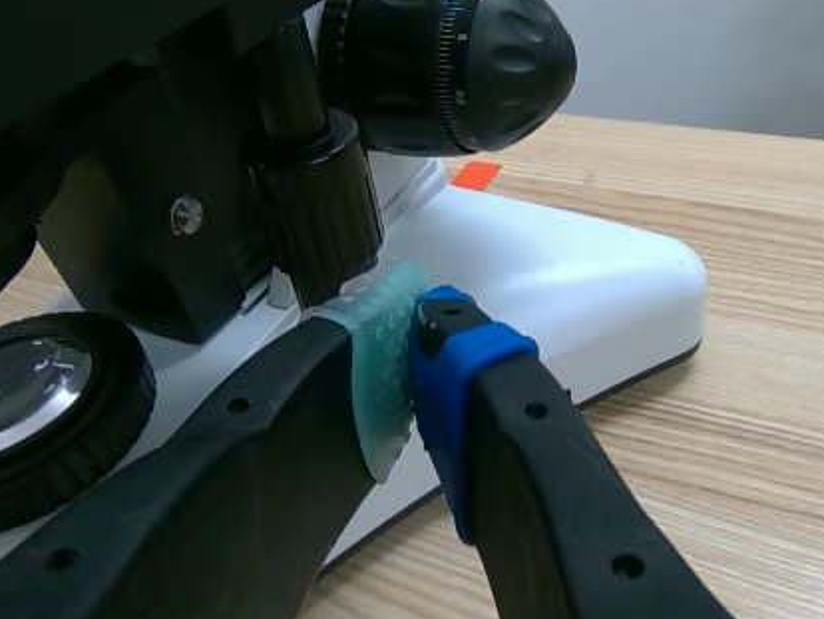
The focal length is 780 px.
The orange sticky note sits 415 mm from the camera.
